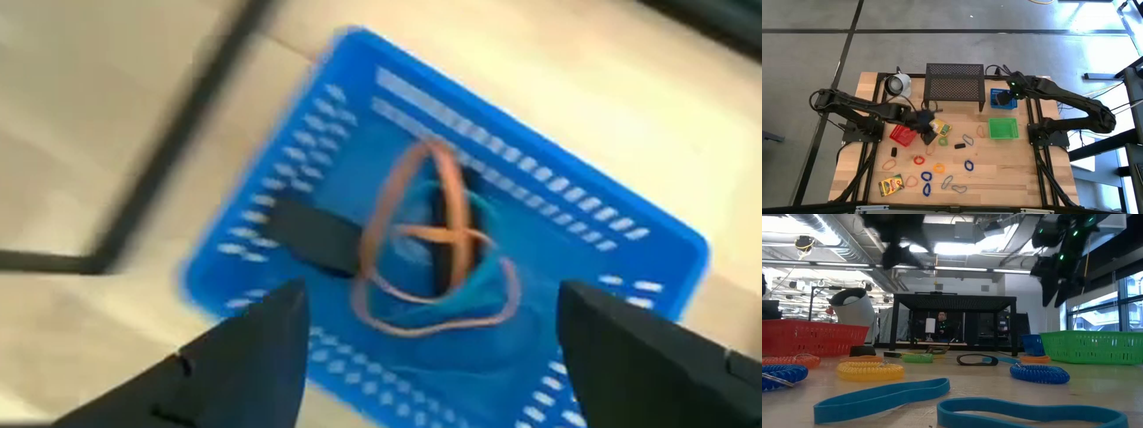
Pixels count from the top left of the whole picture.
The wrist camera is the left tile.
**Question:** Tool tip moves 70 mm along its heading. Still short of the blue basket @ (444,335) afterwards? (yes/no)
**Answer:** yes

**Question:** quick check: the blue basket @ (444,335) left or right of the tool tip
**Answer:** right

